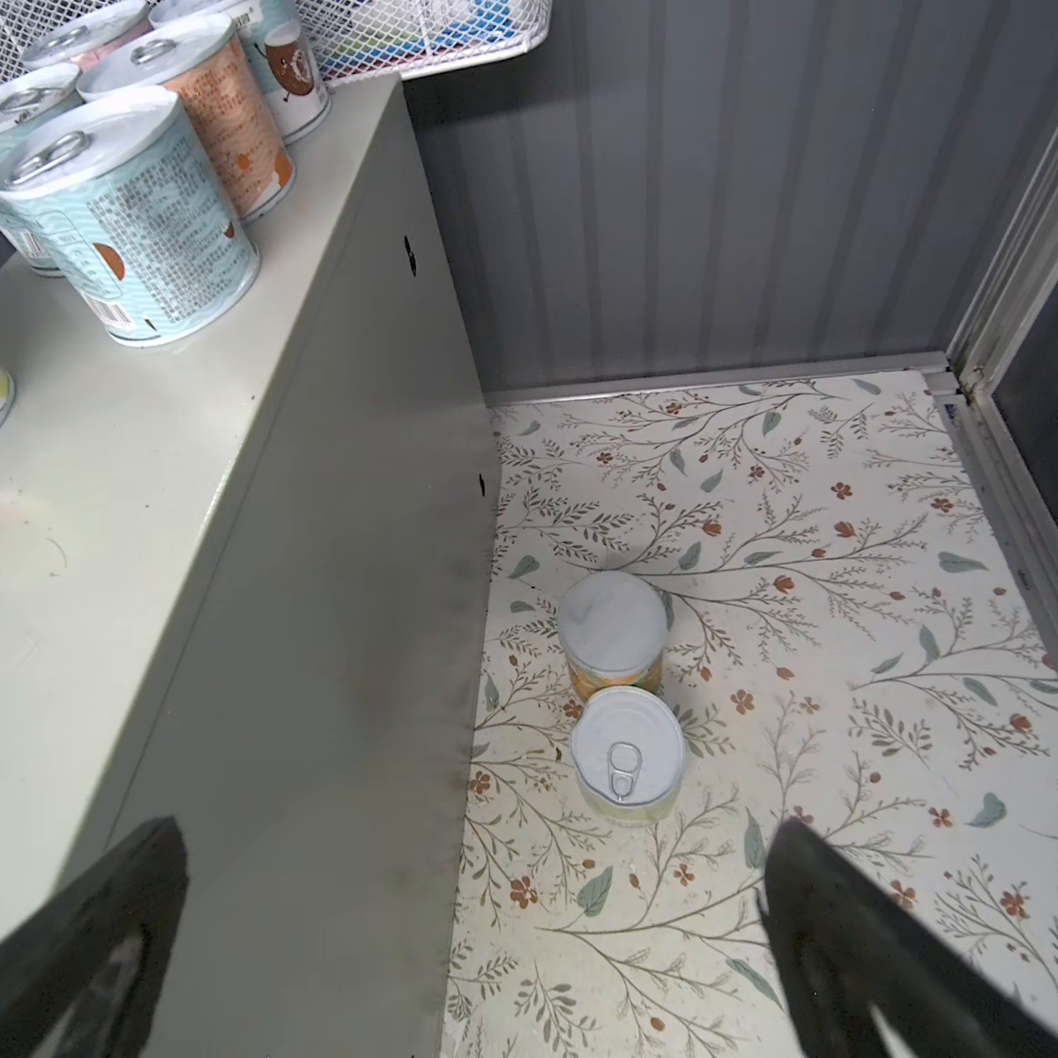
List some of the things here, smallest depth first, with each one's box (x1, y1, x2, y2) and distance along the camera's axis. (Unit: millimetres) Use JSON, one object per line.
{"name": "gray metal cabinet", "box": [112, 96, 497, 1058], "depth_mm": 234}
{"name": "orange tin can", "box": [77, 15, 295, 221], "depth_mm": 256}
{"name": "light blue tin can", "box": [150, 0, 331, 144], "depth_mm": 313}
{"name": "white tin can", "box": [570, 686, 686, 825], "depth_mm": 392}
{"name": "white tin can", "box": [557, 570, 668, 700], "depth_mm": 419}

